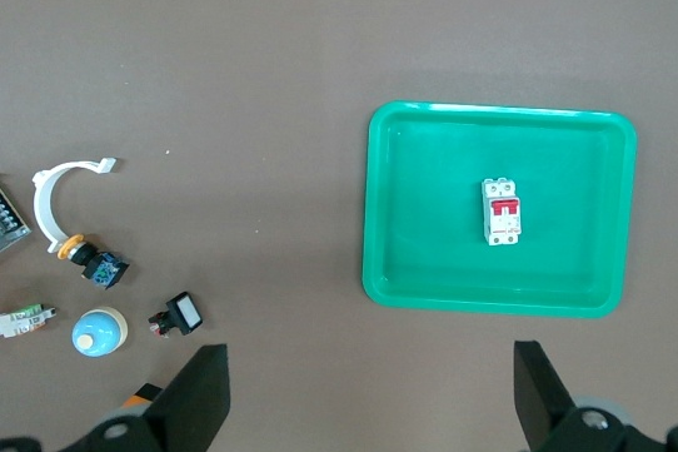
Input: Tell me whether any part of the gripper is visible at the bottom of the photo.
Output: Yes, it is.
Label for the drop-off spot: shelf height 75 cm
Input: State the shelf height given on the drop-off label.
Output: 75 cm
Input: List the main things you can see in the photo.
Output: Green tray, white-and-red circuit breaker, curved white part with an orange ring, blue-and-white round object, small black parts, gripper jaws
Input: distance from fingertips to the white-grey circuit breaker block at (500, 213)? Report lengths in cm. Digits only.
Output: 42.5
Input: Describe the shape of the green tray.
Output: It is a rectangle with rounded corners and a raised rim.
